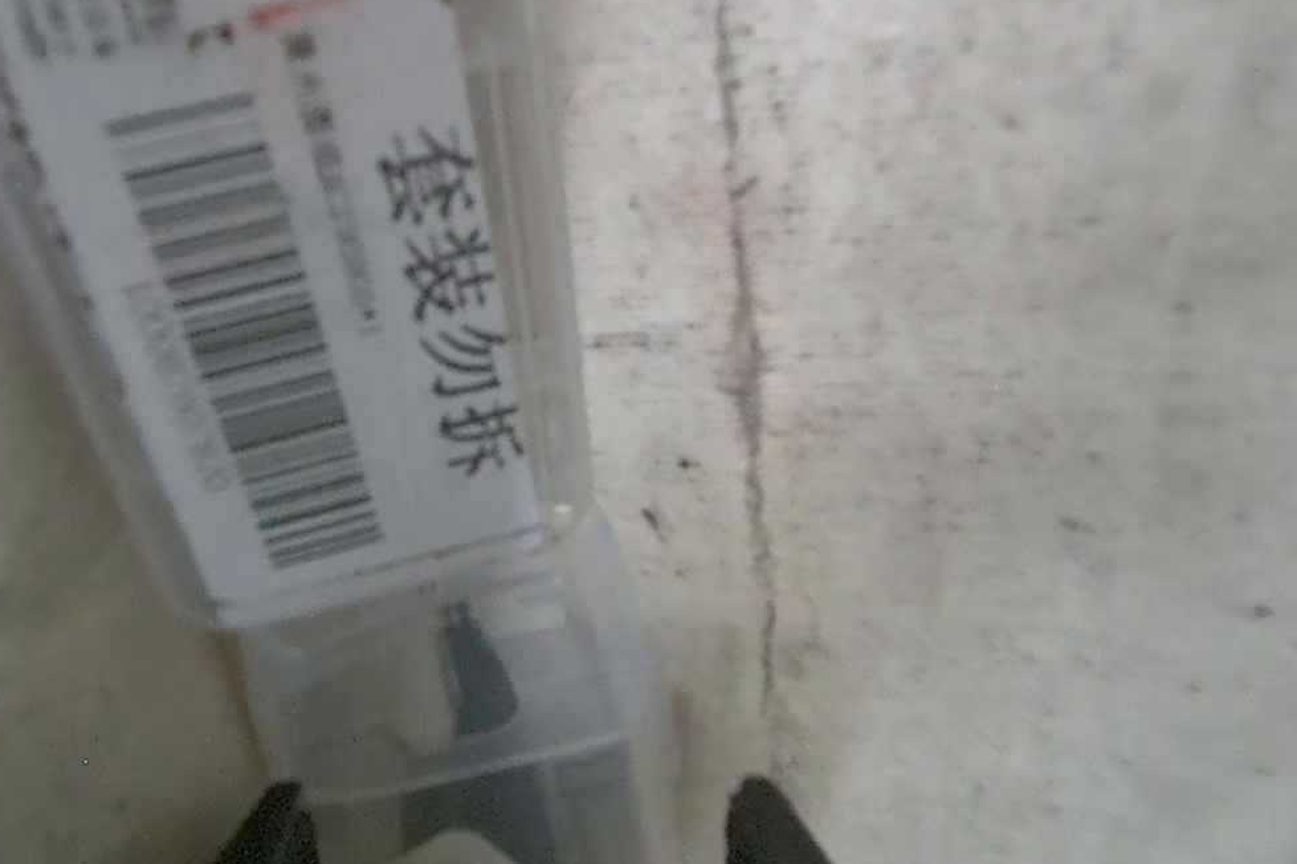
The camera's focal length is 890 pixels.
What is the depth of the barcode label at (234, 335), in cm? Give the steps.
True size: about 1.0 cm
Edge pixels: (190, 351), (315, 308)
Size in the image = sqrt((315 - 190)^2 + (351 - 308)^2) = 132 px
Depth = focal length * true size / size in the image = 890 * 1.0 / 132 = 6.7 cm
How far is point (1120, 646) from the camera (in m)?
0.108
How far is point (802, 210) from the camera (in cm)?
8.4
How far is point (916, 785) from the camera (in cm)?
11.8
